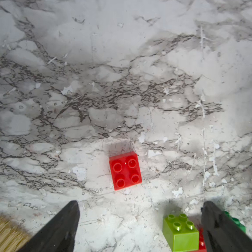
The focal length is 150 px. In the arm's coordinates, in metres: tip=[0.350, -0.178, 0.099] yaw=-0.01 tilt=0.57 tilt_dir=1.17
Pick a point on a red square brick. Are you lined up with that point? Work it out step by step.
Red square brick: pixel (124, 171)
Spot straight below the gripper: (125, 177)
Offset right in the picture ≈ 0.000 m
Offset up in the picture ≈ 0.005 m
Picture right, in the arm's axes = (cos(yaw), sin(yaw)) = (cos(-0.01), sin(-0.01)) = (1.000, -0.010)
Picture up, in the arm's axes = (-sin(yaw), cos(yaw)) = (0.010, 1.000)
Move = offset right × picture right + offset up × picture up = 0.000 × (1.000, -0.010) + 0.005 × (0.010, 1.000) = (0.000, 0.005) m
Goal = tip + move = (0.350, -0.178) + (0.000, 0.005) = (0.350, -0.173) m
Distance to move = √(0.000² + 0.005²) = 0.005 m
Lined up (within 0.02 m)? 0.005 < 0.02, so yes
